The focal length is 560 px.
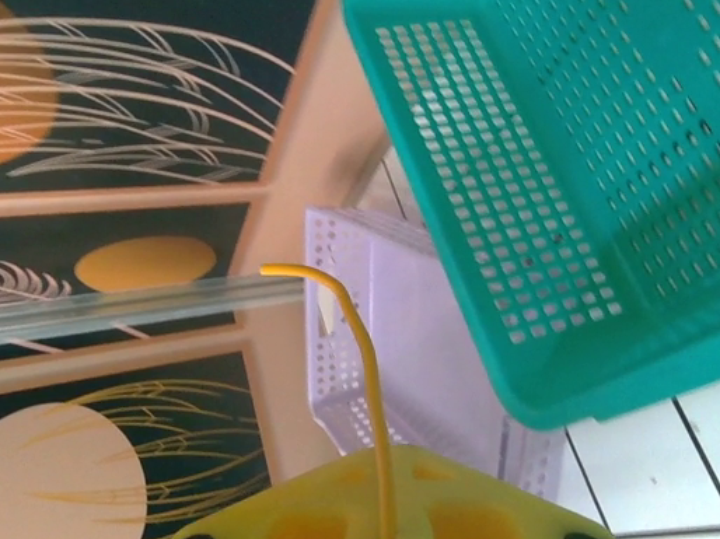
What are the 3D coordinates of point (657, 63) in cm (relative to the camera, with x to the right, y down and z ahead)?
(16.7, -11.6, 30.4)

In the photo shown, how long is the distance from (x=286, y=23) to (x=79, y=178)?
265 millimetres

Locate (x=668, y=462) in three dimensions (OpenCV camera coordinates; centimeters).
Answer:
(18.9, 11.8, 33.0)

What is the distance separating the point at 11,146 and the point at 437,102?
0.376 m

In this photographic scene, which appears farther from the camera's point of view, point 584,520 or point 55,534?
point 55,534

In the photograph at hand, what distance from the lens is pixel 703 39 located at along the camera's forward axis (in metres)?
0.280

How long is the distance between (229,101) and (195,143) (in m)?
0.066

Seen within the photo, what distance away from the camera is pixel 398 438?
1.961ft

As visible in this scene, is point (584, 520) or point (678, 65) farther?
point (678, 65)

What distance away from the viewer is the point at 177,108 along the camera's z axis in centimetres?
50.7

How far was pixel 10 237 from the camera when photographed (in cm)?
60.9

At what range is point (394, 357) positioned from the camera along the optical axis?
63.0 cm

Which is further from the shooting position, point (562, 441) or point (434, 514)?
point (562, 441)

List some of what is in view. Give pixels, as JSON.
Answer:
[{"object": "yellow cable", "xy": [376, 406]}]

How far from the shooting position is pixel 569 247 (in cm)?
34.4

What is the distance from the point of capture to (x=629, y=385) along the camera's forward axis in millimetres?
226

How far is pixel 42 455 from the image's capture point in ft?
2.329

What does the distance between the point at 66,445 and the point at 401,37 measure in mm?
657
